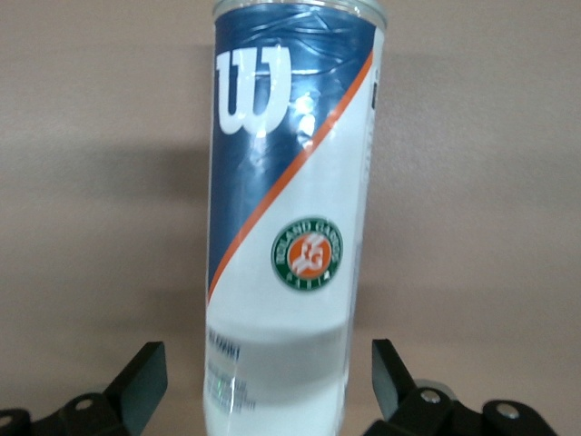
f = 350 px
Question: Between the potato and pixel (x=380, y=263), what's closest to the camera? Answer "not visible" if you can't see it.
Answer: not visible

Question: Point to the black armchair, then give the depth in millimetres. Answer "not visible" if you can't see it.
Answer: not visible

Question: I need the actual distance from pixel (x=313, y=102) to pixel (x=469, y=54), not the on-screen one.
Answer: 117mm

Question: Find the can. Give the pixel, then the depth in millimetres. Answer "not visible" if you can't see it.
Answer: (x=290, y=228), 132mm

